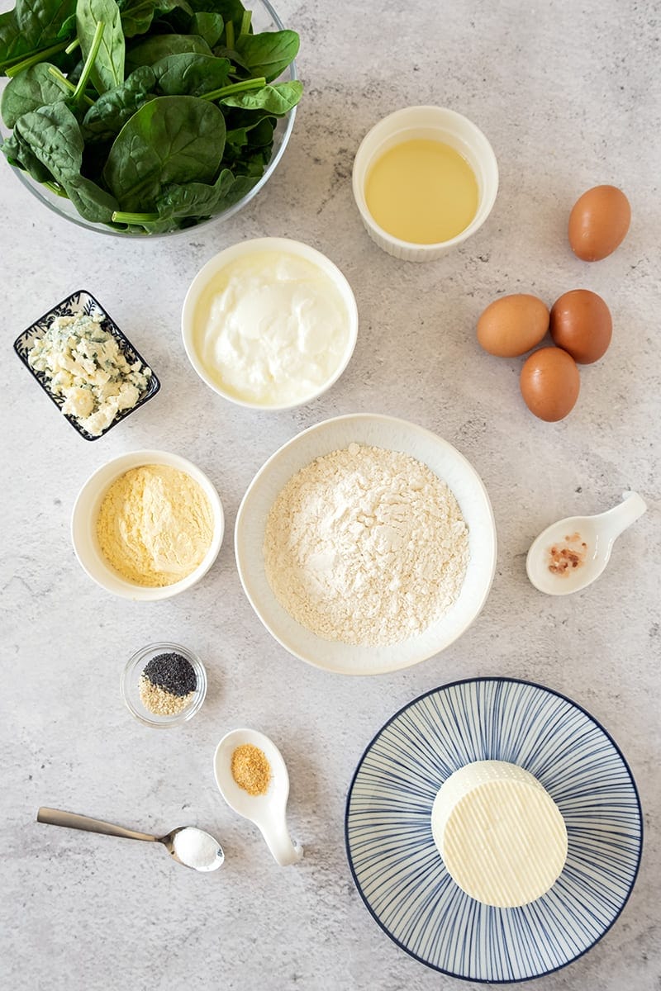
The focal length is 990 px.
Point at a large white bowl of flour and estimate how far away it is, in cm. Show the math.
Location: (338, 560)
Endpoints: (314, 663), (413, 423)
Span in the image = sqrt((413 - 314)**2 + (663 - 423)**2) = 260 px
Real span ~ 18.5 cm
Distance from the camera = focal length * real span / span in the image = 990 * 18.5 / 260 = 70.4 cm
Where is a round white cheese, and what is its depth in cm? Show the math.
Location: (498, 833)
Endpoints: (463, 768), (534, 898)
Span in the image = sqrt((534 - 463)**2 + (898 - 768)**2) = 148 px
Real span ~ 10.3 cm
Distance from the camera = focal length * real span / span in the image = 990 * 10.3 / 148 = 68.9 cm
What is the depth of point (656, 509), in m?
0.741
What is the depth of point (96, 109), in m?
0.628
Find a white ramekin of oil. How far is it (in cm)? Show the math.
Location: (424, 182)
Endpoints: (401, 257), (446, 108)
Span in the image = sqrt((446 - 401)**2 + (257 - 108)**2) = 156 px
Real span ~ 11.3 cm
Distance from the camera = focal length * real span / span in the image = 990 * 11.3 / 156 = 71.7 cm
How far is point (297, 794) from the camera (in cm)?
74.8
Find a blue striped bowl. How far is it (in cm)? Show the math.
Location: (419, 865)
Endpoints: (463, 680), (520, 978)
Span in the image = sqrt((520 - 463)**2 + (978 - 680)**2) = 303 px
Real span ~ 21.8 cm
Distance from the camera = focal length * real span / span in the image = 990 * 21.8 / 303 = 71.2 cm
